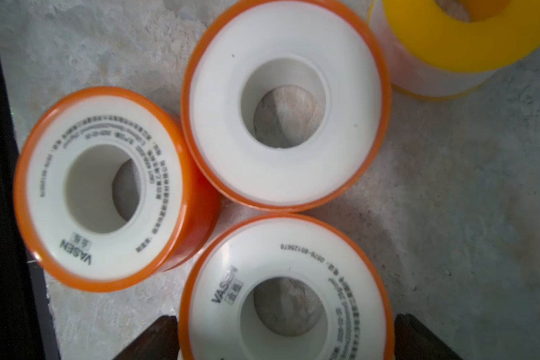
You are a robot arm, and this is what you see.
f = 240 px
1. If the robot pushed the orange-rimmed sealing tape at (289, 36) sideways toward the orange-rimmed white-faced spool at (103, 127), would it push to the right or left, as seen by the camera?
left
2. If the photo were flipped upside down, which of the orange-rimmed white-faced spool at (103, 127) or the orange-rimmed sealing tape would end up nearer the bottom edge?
the orange-rimmed sealing tape
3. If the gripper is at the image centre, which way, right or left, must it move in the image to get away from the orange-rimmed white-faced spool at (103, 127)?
right
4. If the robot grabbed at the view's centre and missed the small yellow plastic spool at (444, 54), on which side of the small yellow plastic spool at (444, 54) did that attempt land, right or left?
left
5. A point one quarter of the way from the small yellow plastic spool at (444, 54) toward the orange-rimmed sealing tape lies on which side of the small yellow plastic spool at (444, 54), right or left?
left
